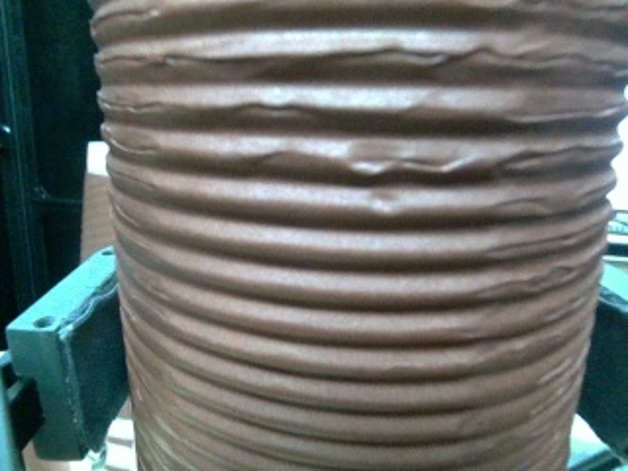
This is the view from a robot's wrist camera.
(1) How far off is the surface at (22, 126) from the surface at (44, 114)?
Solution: about 8.0 centimetres
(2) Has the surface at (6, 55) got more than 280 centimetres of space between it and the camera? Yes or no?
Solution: no
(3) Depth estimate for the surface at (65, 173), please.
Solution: about 136.2 centimetres
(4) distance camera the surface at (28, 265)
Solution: about 133.6 centimetres
